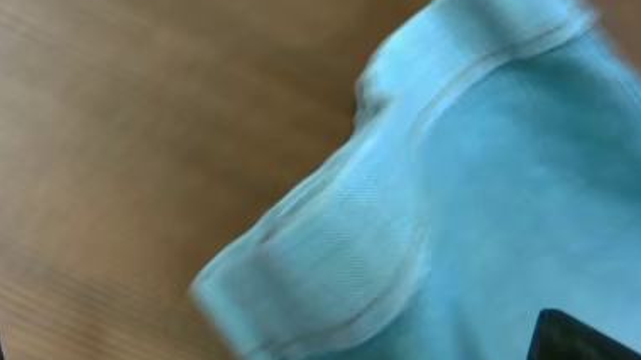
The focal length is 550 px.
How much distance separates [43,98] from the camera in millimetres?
153

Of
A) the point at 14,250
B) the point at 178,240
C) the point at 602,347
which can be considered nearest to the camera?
the point at 602,347

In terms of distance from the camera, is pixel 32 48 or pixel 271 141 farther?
pixel 271 141

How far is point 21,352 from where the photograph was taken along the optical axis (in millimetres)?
146

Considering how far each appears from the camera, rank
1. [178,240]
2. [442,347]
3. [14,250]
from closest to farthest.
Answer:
[14,250]
[178,240]
[442,347]

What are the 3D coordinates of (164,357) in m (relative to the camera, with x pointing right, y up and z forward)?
(-0.047, -0.053, 0.163)

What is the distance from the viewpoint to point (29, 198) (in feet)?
0.49

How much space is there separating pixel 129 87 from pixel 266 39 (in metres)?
0.05

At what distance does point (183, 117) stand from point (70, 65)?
3.8cm

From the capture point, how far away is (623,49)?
0.27m

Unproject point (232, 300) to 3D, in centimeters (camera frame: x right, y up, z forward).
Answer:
(-2.6, -3.5, 16.3)

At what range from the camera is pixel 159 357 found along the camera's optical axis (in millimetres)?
163

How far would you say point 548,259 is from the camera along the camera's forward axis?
23.1 cm

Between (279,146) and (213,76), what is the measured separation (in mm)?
32

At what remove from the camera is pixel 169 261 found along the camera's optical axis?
6.54 inches

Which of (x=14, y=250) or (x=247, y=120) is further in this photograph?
(x=247, y=120)

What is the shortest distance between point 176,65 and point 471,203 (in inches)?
4.74

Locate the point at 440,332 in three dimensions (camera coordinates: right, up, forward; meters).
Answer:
(0.042, -0.054, 0.204)

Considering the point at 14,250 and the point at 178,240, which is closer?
the point at 14,250

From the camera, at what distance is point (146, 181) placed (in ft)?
0.54

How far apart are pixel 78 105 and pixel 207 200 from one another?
49 millimetres

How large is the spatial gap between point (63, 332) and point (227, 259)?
0.165ft

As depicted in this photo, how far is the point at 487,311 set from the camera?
0.22 metres
